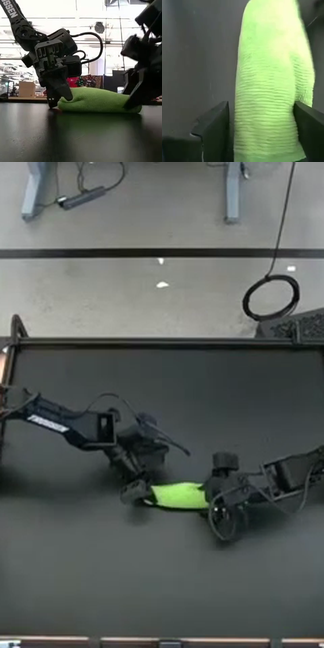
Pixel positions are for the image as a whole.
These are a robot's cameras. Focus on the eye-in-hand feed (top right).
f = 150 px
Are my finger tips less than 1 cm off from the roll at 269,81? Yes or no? No.
